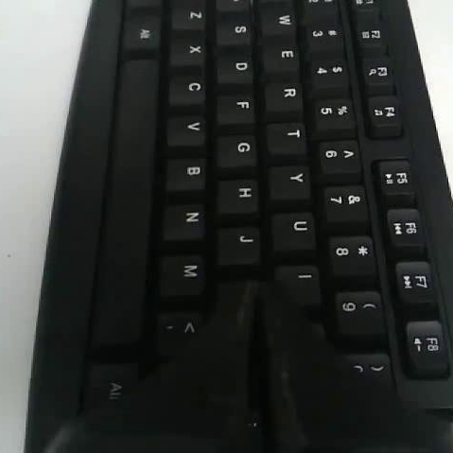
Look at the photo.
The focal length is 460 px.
Operator: What's the camera's distance to the keyboard at (241, 150), in centimetres?
Robot: Maybe 17.4 cm.
Operator: Up or down from the gripper's aim in the wrist cam: how far to the keyboard at (241, 150), in centimetres?
Robot: Looks like 3.3 cm up.
Operator: What's the left-right separation from the fingertips to the keyboard at (241, 150), in centimetres?
Robot: Maybe 0.4 cm left.
